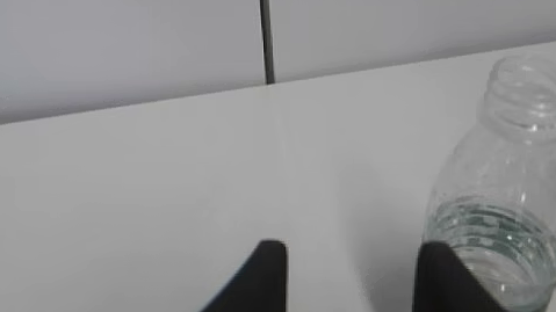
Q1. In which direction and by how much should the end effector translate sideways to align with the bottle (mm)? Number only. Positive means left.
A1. -56

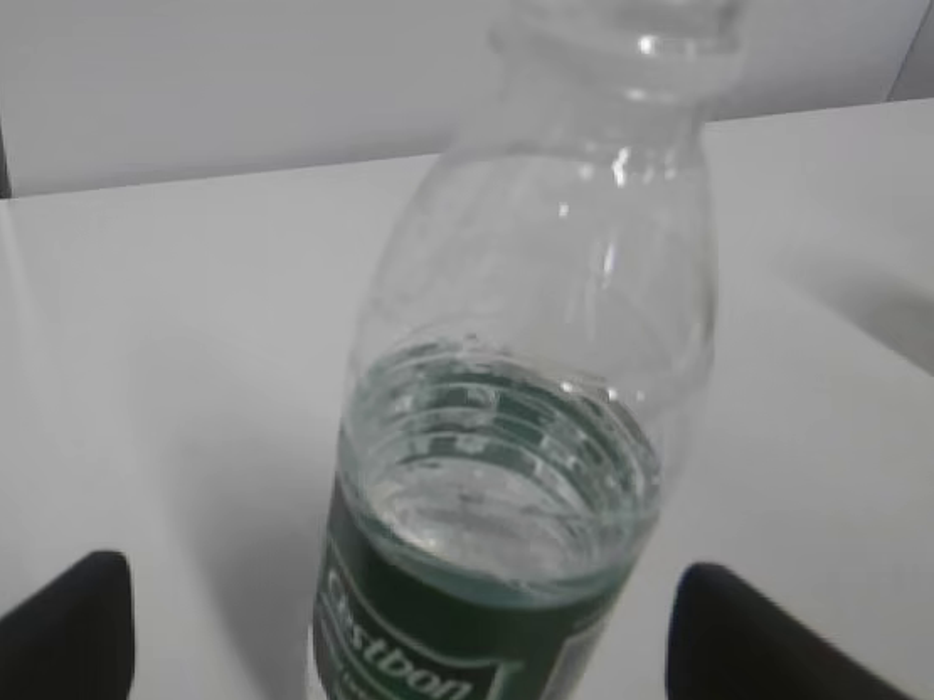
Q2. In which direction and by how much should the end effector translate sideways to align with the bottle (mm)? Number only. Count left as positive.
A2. -15

